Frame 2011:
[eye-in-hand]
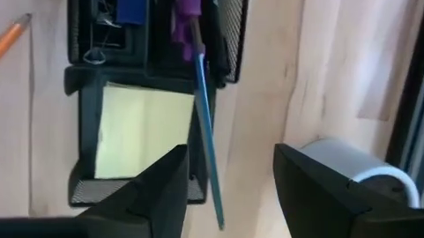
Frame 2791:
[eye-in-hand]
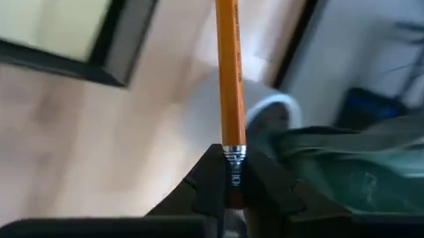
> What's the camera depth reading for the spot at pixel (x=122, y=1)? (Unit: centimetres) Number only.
20.5
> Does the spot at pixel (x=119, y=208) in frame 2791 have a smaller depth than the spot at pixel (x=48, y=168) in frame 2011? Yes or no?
No
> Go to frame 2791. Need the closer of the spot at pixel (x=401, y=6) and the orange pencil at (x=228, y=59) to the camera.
orange pencil at (x=228, y=59)
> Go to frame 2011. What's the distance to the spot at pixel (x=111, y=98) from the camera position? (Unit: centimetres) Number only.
22.6
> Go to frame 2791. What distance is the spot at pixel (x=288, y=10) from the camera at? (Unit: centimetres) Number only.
32.1
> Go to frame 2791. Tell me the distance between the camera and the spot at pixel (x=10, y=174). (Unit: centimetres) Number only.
20.8
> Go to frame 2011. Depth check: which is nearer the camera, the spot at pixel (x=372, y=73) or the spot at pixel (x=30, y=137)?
spot at pixel (x=30, y=137)
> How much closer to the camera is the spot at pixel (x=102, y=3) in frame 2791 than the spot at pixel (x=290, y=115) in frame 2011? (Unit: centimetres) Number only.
8.8
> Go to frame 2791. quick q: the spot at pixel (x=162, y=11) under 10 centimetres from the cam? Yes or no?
No
